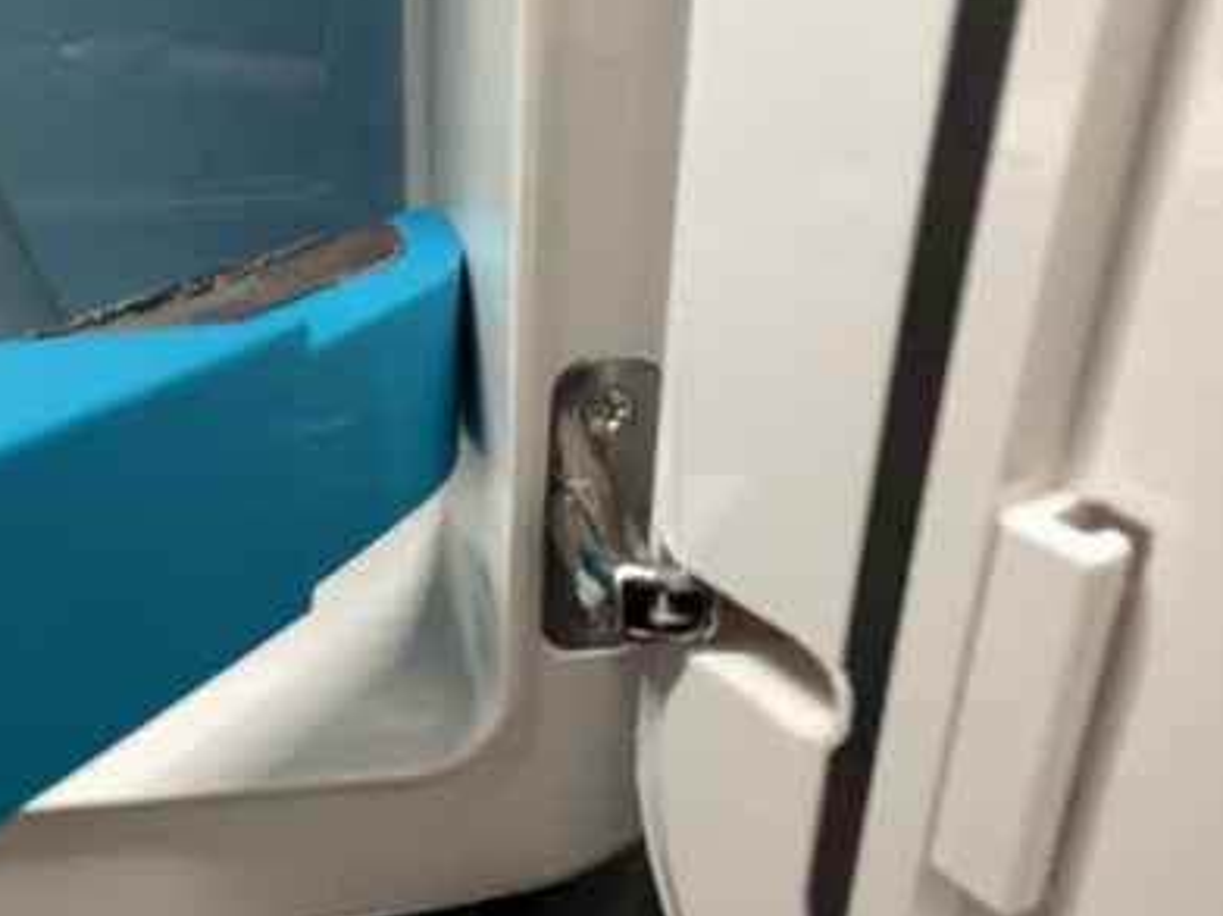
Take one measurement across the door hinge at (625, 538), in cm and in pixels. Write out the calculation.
Actual size: about 2.9 cm
Endpoints: (613, 362), (633, 646)
Apparent size = sqrt((633 - 613)^2 + (646 - 362)^2) = 285 px
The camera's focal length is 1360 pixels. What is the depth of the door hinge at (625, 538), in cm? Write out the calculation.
Distance = focal length * actual size / apparent size = 1360 * 2.9 / 285 = 13.8 cm
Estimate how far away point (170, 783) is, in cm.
15.8
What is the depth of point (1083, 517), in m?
0.097
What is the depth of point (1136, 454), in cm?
9.3
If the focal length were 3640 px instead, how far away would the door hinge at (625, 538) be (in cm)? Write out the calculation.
Distance = focal length * actual size / apparent size = 3640 * 2.9 / 285 = 37.0 cm
